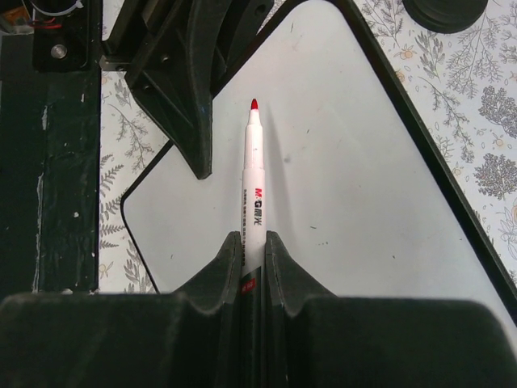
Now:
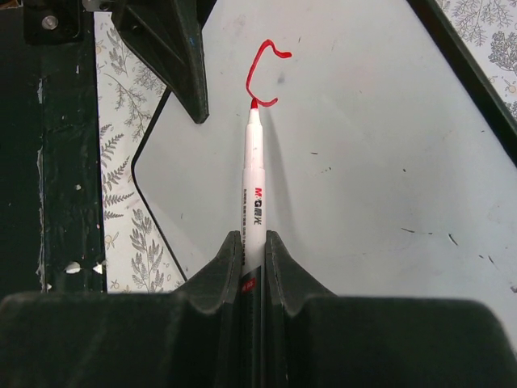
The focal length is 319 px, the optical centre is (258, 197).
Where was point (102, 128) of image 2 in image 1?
[103, 157]
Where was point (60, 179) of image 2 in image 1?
[58, 206]
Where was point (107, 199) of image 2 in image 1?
[104, 228]
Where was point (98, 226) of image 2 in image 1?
[93, 255]
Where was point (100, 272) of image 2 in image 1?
hidden
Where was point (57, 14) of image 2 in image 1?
[67, 42]
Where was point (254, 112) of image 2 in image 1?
moved
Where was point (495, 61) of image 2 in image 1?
[485, 114]
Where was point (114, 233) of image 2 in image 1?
[108, 262]
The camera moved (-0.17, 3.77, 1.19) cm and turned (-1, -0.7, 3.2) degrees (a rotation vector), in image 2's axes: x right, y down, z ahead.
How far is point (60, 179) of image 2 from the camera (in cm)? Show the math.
Match in image 1: (58, 206)
Lens distortion: small
With the camera's turn undone = (58, 206) rotated by (1, 0.7, -3.2) degrees = (64, 211)
Shift in y = 211 - 179 = 32 px
Pixels from centre = 211 - 197 = 14 px
Depth = (focal length · move down - pixels from centre · move ahead) / shift = (319 · 3.77 - 14 · 1.19) / 32 = (1202.63 - 16.66) / 32 = 1185.97 / 32 = 37.1 cm
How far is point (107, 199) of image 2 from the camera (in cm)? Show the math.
Match in image 1: (104, 228)
Lens distortion: small
With the camera's turn undone = (104, 228) rotated by (1, 0.7, -3.2) degrees = (111, 231)
Shift in y = 231 - 199 = 32 px
Pixels from centre = 231 - 197 = 34 px
Depth = (focal length · move down - pixels from centre · move ahead) / shift = (319 · 3.77 - 34 · 1.19) / 32 = (1202.63 - 40.46) / 32 = 1162.17 / 32 = 36.3 cm
